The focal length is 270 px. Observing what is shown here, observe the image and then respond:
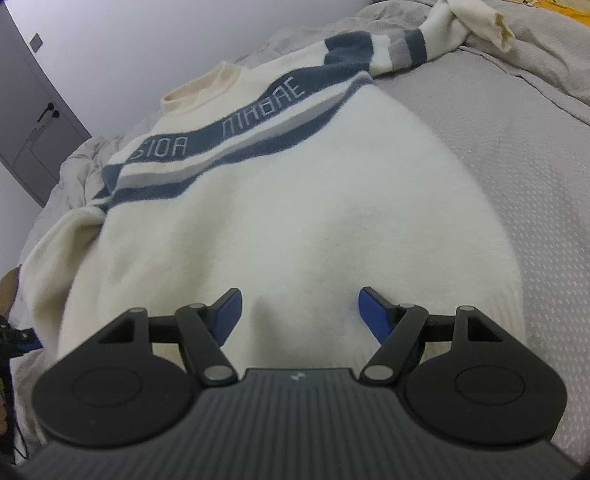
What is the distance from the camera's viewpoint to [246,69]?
0.49 metres

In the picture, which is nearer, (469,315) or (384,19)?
(469,315)

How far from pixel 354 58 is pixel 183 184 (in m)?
0.32

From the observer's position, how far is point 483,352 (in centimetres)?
5.5

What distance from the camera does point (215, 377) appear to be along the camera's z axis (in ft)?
0.18

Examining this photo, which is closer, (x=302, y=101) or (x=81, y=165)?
(x=302, y=101)

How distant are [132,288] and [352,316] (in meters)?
0.18

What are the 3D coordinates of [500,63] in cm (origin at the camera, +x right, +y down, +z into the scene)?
(31.0, -25.8, 26.7)

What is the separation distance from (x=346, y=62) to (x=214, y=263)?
34.7cm

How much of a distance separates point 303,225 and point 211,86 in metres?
0.47

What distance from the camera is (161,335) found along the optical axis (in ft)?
0.27

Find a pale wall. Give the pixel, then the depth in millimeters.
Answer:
(129, 45), 855 millimeters

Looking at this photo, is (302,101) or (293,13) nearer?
(302,101)

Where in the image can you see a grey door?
(33, 121)

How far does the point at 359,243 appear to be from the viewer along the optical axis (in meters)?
0.18

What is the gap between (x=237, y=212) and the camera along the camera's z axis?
9.77 inches

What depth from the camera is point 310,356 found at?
13.4 cm

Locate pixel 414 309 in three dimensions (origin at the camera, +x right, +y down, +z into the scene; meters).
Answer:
(0.043, 0.029, 0.091)

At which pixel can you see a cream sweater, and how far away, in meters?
[295, 222], 0.210 meters

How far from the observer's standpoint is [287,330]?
0.15m
